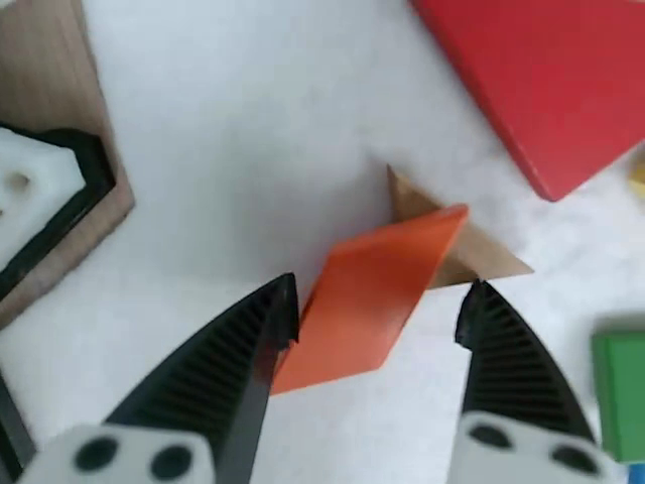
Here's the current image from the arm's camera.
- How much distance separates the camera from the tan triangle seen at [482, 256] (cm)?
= 13.2
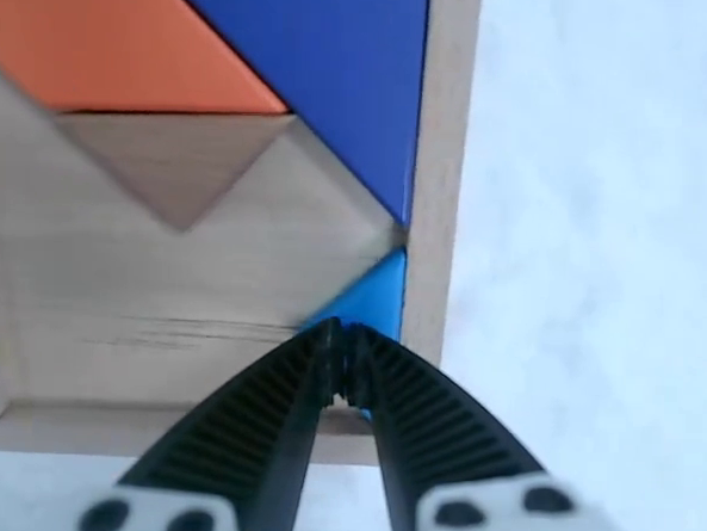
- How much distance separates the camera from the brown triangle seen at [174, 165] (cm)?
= 11.6
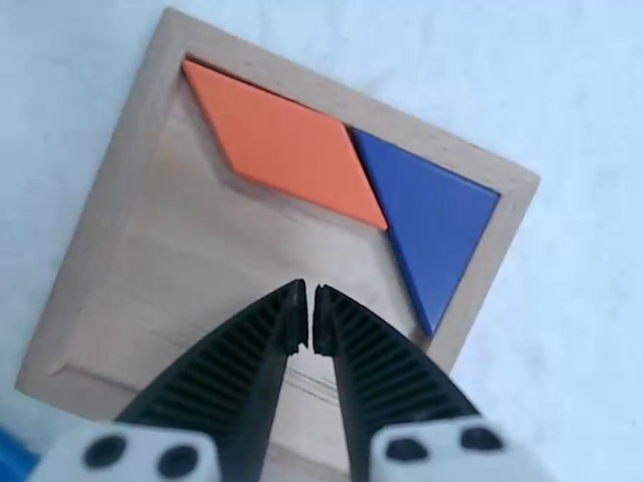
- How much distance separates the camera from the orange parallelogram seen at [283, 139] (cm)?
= 14.1
